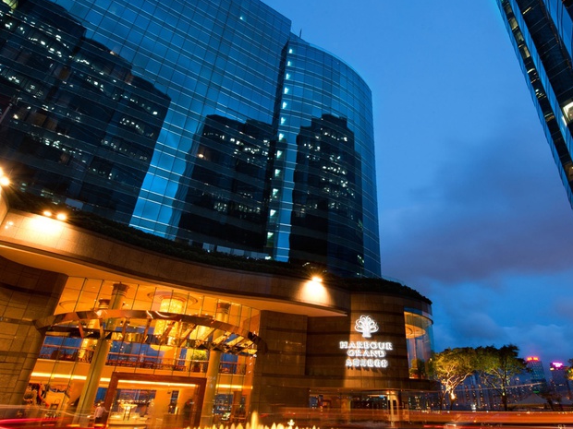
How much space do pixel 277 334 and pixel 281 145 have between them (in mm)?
34578

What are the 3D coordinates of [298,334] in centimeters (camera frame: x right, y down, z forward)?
(152, 1229, 3576)

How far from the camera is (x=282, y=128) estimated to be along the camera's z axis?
61.5 meters

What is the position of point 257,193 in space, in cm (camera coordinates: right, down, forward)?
(-406, -326, 5555)

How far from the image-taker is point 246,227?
52.4m

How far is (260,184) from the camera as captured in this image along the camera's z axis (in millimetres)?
56382

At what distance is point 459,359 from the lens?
44.8m

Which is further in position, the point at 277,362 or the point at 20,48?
the point at 20,48

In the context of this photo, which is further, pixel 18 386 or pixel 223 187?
pixel 223 187

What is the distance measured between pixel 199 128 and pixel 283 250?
71.1 feet

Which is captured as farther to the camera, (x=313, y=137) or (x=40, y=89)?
(x=313, y=137)

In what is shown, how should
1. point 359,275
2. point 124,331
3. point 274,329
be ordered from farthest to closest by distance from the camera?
point 359,275, point 274,329, point 124,331

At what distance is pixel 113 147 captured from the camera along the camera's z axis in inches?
1836

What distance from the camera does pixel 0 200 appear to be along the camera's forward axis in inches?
966

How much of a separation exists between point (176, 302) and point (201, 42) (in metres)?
45.6

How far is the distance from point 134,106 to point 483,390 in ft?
255

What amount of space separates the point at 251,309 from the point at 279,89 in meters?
44.8

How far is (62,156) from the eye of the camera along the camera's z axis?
42641 mm

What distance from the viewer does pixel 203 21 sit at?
2442 inches

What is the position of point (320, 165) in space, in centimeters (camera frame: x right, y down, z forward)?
(615, -831, 5965)

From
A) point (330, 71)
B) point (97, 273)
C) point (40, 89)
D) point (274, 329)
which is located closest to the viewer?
point (97, 273)

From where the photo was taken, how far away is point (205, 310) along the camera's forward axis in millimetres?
34246

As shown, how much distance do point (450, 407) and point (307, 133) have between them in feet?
159
